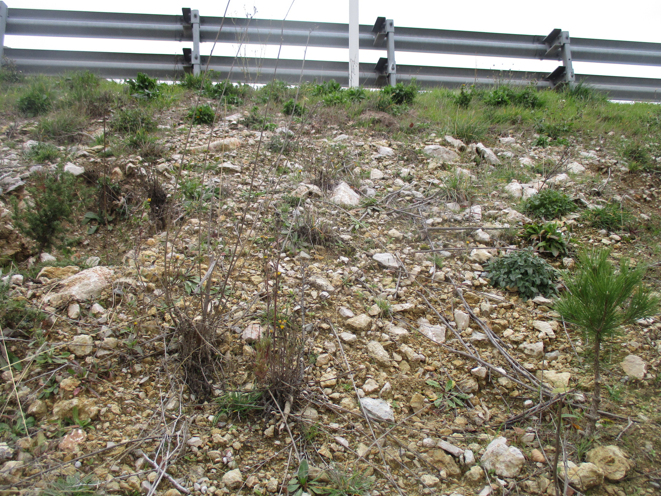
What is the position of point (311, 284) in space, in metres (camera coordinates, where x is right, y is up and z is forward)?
(-0.13, -0.24, 2.42)

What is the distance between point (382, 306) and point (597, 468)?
122cm

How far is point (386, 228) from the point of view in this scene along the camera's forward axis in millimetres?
3102

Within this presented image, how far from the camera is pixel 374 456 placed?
1560 mm

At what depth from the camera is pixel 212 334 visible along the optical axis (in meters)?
1.85

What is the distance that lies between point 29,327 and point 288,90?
4.65 m

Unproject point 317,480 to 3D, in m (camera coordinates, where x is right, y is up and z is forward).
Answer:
(-0.05, -0.92, 1.44)

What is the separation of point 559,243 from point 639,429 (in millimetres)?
1478

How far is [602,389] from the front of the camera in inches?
71.1

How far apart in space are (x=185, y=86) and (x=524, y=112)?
5.02m

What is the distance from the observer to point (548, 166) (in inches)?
160

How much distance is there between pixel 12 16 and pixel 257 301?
6.52 m

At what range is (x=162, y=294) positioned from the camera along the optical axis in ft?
6.90

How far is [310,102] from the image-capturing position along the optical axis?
16.8ft

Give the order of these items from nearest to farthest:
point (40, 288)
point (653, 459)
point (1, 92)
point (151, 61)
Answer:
point (653, 459) < point (40, 288) < point (1, 92) < point (151, 61)

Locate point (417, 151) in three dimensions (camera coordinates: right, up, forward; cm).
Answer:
(102, 114, 427)

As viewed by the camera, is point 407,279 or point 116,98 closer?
point 407,279

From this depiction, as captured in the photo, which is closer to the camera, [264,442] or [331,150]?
[264,442]

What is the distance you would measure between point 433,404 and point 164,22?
643 cm

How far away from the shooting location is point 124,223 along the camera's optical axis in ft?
9.56

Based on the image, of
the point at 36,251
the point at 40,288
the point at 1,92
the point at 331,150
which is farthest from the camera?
the point at 1,92

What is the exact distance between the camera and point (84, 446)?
1473 millimetres

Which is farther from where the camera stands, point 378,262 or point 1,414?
point 378,262
